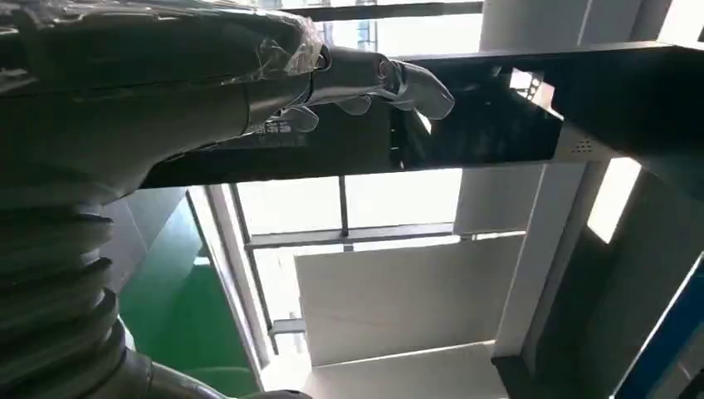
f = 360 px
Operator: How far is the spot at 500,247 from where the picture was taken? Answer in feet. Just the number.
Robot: 9.9
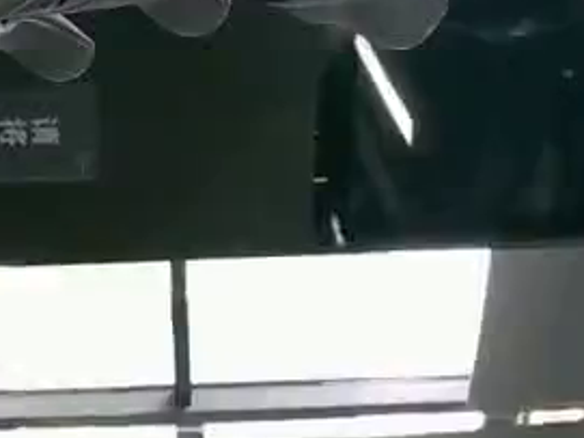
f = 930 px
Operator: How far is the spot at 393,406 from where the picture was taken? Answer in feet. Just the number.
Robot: 9.9
